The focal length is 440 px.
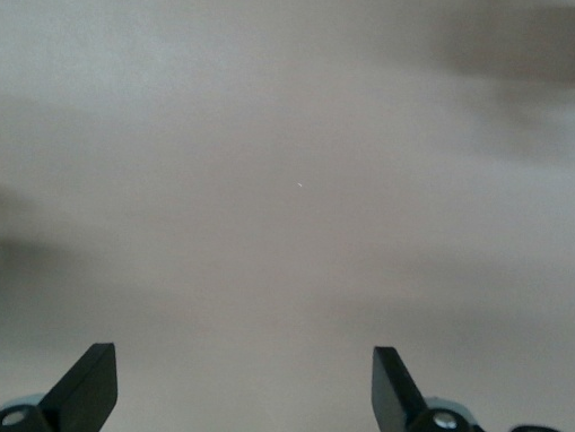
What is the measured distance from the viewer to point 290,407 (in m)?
0.65

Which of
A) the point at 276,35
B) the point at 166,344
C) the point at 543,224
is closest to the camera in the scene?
the point at 276,35

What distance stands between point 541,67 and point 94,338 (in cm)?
71.7

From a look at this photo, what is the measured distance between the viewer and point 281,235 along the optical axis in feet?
1.98

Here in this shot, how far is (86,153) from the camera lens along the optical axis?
0.59 m

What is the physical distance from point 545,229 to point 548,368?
0.665 feet

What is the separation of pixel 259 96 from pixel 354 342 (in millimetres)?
366

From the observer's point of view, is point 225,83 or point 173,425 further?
point 173,425

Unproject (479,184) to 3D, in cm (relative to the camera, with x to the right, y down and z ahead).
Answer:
(25.6, -4.2, 58.5)

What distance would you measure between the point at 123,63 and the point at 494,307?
23.76 inches

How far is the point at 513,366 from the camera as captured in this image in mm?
633

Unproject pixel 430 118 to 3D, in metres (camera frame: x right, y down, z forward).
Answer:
(0.187, -0.128, 0.570)

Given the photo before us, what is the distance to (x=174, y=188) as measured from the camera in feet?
1.95

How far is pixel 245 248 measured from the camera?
1.994 feet

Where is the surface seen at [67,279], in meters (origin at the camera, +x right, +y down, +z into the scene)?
(-0.317, 0.092, 0.622)

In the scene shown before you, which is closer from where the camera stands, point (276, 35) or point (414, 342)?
point (276, 35)

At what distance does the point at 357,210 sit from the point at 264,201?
12.6 centimetres

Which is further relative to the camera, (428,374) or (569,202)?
(428,374)

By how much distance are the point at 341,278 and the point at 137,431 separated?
389 mm

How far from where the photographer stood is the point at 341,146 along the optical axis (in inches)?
22.81

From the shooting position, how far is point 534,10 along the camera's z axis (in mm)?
543

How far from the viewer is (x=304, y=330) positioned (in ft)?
2.06

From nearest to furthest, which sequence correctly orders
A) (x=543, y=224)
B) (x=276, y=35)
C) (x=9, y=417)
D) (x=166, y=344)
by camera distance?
1. (x=9, y=417)
2. (x=276, y=35)
3. (x=543, y=224)
4. (x=166, y=344)
